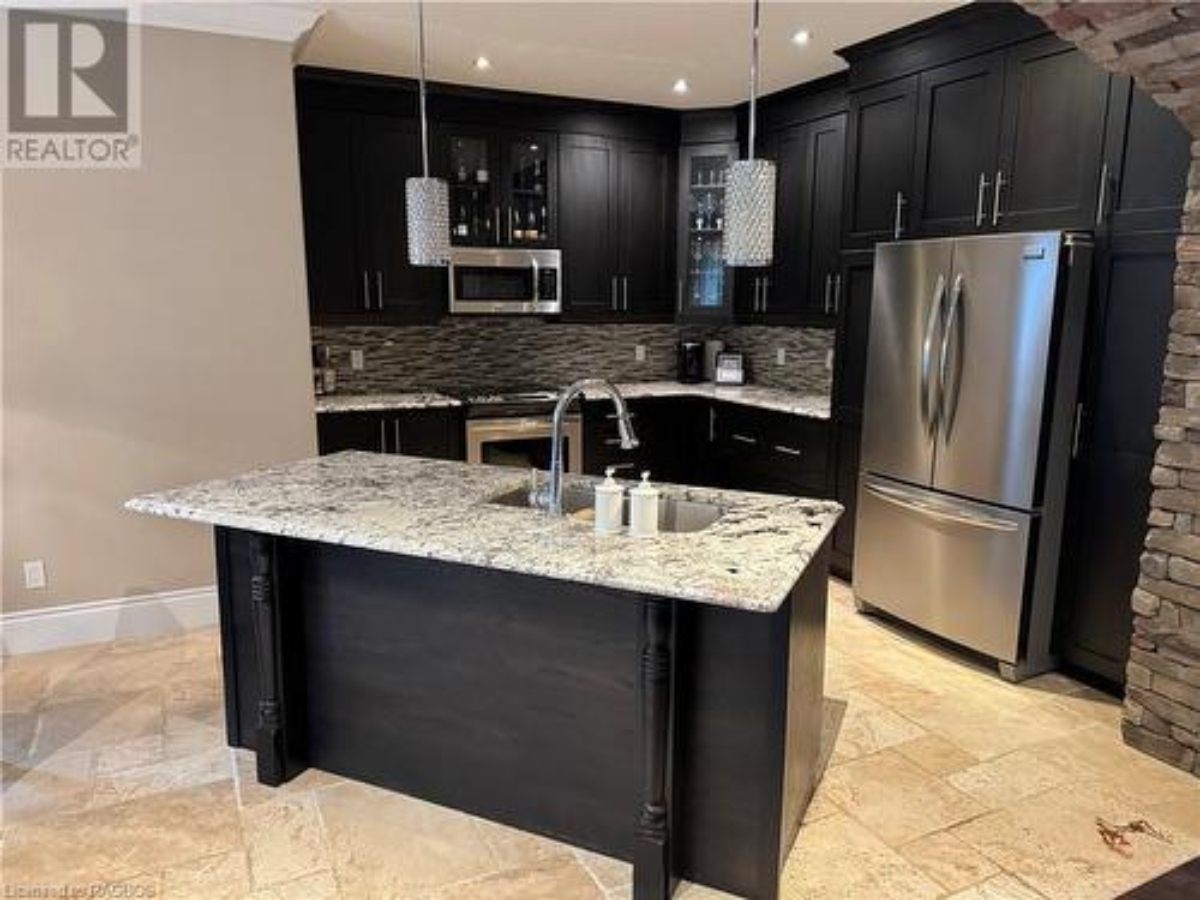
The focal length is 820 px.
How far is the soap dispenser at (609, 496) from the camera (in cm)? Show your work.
Endpoints: (609, 466), (608, 535)
Actual span ≈ 17.7 cm
Apparent span = √((609 − 608)² + (535 − 466)²) = 69 px
Distance from the camera = focal length × actual span / apparent span = 820 × 17.7 / 69 = 210.3 cm
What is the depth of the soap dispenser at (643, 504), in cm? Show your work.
Endpoints: (644, 471), (643, 537)
Actual span ≈ 17.1 cm
Apparent span = √((644 − 643)² + (537 − 471)²) = 66 px
Distance from the camera = focal length × actual span / apparent span = 820 × 17.1 / 66 = 212.5 cm
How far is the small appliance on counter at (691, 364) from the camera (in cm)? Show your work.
Endpoints: (690, 340), (690, 384)
Actual span ≈ 30.5 cm
Apparent span = 384 − 340 = 44 px
Distance from the camera = focal length × actual span / apparent span = 820 × 30.5 / 44 = 568.4 cm
